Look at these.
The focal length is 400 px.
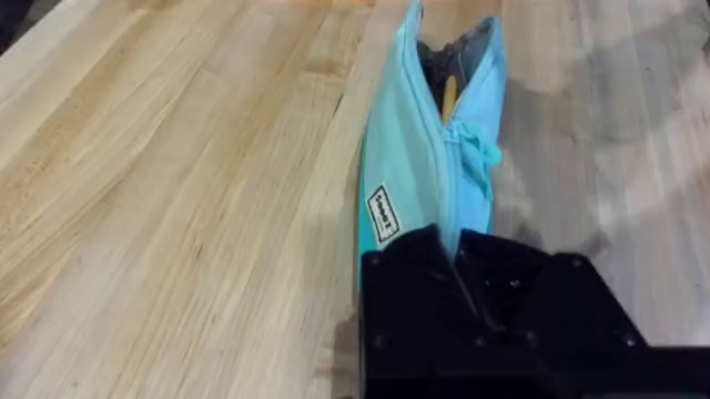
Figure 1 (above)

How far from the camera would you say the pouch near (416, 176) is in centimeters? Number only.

21.7

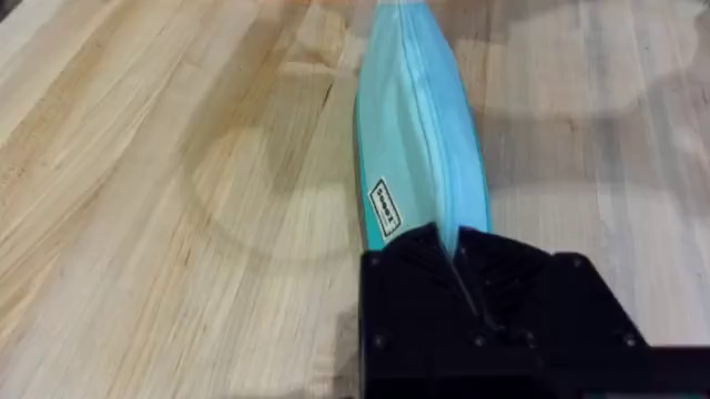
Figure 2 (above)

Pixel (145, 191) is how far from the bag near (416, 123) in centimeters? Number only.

20.6

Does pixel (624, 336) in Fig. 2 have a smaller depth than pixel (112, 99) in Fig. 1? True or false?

True.

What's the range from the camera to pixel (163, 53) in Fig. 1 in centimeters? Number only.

38.9

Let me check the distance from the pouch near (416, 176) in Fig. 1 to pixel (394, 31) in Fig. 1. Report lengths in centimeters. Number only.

26.6

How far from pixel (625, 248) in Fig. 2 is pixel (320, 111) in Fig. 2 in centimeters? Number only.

25.5

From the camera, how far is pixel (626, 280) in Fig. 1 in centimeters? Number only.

29.0

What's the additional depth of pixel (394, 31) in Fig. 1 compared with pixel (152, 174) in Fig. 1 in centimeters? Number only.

10.9

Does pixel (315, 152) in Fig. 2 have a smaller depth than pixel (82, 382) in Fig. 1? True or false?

False.

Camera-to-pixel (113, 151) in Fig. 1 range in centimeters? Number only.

32.5

